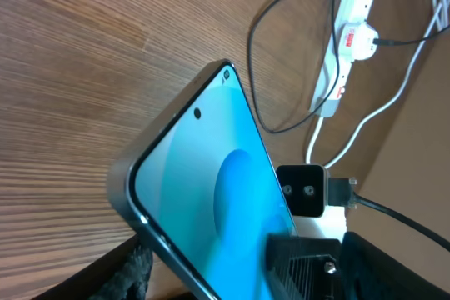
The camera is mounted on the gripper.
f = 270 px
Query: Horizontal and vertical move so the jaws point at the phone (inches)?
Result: Left by 1 inch, up by 1 inch.
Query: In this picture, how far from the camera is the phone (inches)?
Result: 3 inches.
